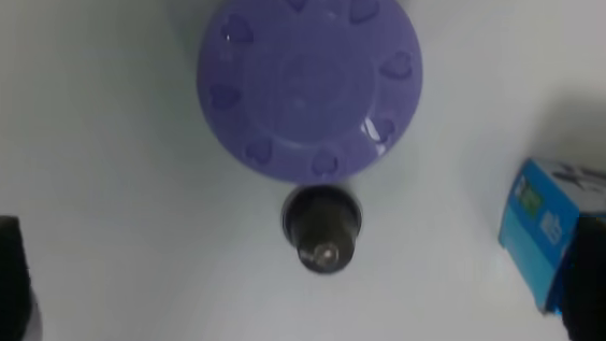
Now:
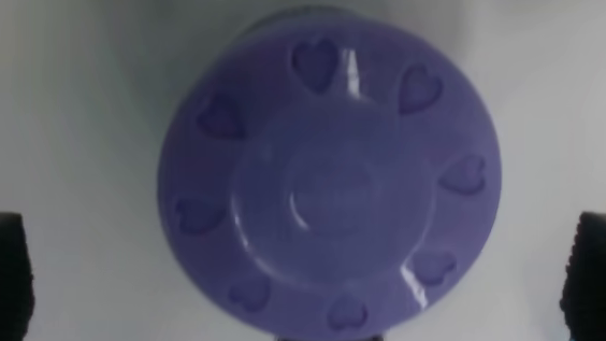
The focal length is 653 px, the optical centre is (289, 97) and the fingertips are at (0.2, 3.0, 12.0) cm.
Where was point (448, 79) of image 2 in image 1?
[383, 1]
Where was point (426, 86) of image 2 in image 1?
[367, 5]
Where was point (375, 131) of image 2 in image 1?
[335, 36]
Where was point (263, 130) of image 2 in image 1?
[264, 36]
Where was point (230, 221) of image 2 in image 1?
[245, 99]
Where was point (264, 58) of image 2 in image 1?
out of view
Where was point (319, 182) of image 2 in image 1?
[300, 70]
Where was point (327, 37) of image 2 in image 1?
out of view
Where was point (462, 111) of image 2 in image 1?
[392, 22]
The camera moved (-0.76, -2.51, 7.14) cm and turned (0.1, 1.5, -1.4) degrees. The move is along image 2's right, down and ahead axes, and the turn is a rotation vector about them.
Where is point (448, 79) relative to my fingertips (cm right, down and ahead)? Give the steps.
Match in image 1: (383, 1)
Lens distortion: small
Without the rotation = (383, 1) rotated by (-0.1, -1.5, 1.4) degrees = (368, 5)
Shift in x = 368 − 448 = -80 px
Pixels from centre = 368 − 289 = 79 px
Depth = (focal length × move right − pixels from centre × move ahead) / shift = (653 × (-0.76) − 79 × 7.14) / (-80) = (-496.28 − 564.06) / (-80) = -1060.34 / (-80) = 13.3 cm
Right of the camera = (x − centre x) × depth / focal length = (448 − 289) × 13.3 / 653 = 3.2 cm
Down from the camera = (y − centre y) × depth / focal length = (79 − 97) × 13.3 / 653 = -0.4 cm
Offset = (right, down, depth) − fingertips = (3.2, -0.4, 13.3) − (0.2, 3.0, 12.0) = (3.0, -3.4, 1.3) cm
Between the fingers? no
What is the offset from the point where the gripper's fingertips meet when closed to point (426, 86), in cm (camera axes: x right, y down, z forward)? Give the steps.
Match in image 1: (367, 5)
Lens distortion: small
Without the rotation = (367, 5) rotated by (-0.1, -1.5, 1.4) degrees = (352, 8)
Shift in y = 8 − 86 = -78 px
Pixels from centre = 8 − 97 = -89 px
Depth = (focal length × move down − pixels from centre × move ahead) / shift = (653 × (-2.51) − (-89) × 7.14) / (-78) = (-1639.03 − (-635.46)) / (-78) = -1003.57 / (-78) = 12.9 cm
Right of the camera = (x − centre x) × depth / focal length = (426 − 289) × 12.9 / 653 = 2.7 cm
Down from the camera = (y − centre y) × depth / focal length = (86 − 97) × 12.9 / 653 = -0.2 cm
Offset = (right, down, depth) − fingertips = (2.7, -0.2, 12.9) − (0.2, 3.0, 12.0) = (2.5, -3.2, 0.9) cm
Between the fingers? no
